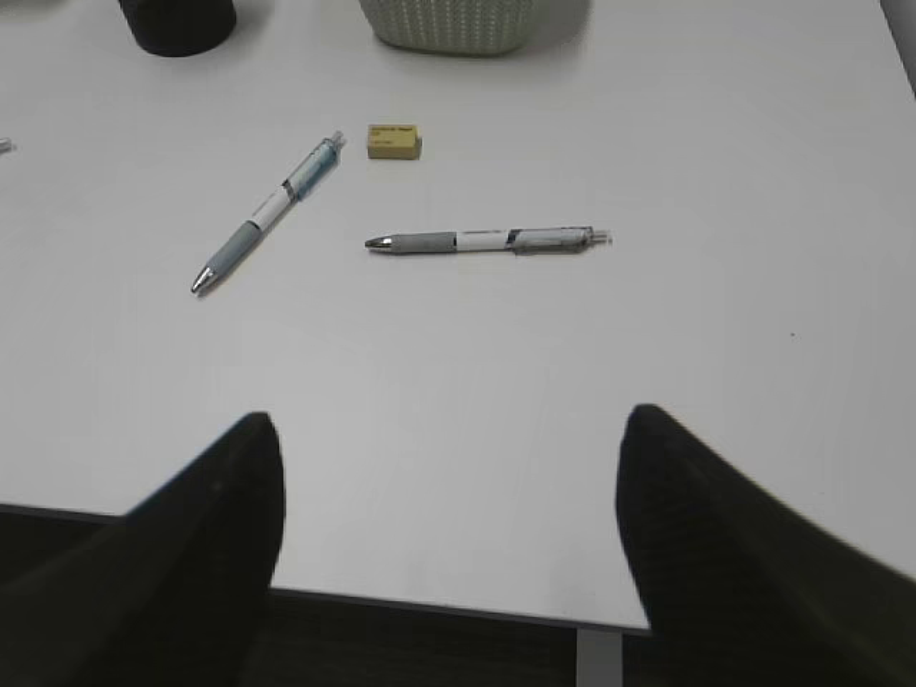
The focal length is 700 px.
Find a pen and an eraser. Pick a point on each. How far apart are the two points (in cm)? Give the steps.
Pen: pixel (317, 165), depth: about 45.0 cm
Eraser: pixel (392, 142), depth: about 45.6 cm
Difference across the image: about 5.1 cm
Depth difference = 45.6 - 45.0 = 0.6 cm
Distance = sqrt(difference across the image^2 + depth difference^2) = sqrt(5.1^2 + 0.6^2) = 5.1 cm
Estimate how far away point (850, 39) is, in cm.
52.1
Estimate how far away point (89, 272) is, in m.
0.414
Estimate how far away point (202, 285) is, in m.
0.401
